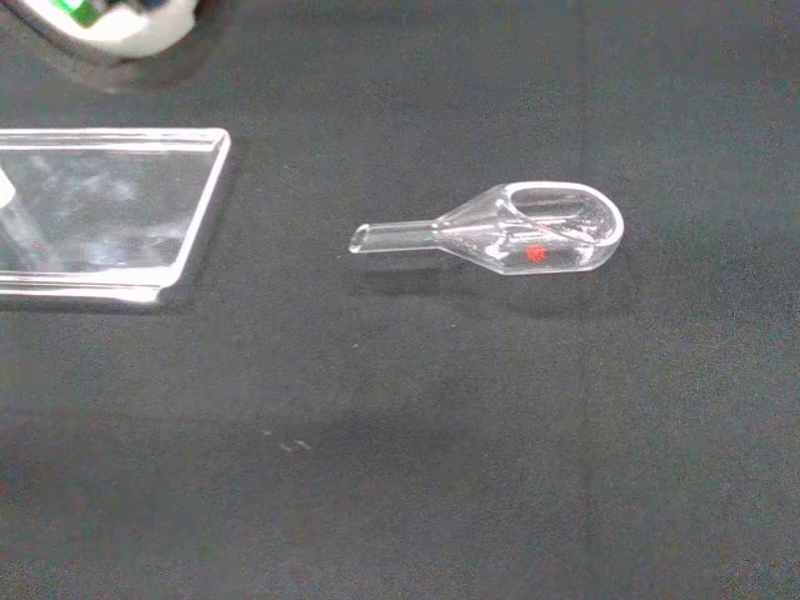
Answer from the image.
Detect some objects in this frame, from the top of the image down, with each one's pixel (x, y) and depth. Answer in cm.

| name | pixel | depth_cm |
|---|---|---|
| clear plastic tray | [119, 214] | 35.0 |
| clear glass funnel | [515, 228] | 30.1 |

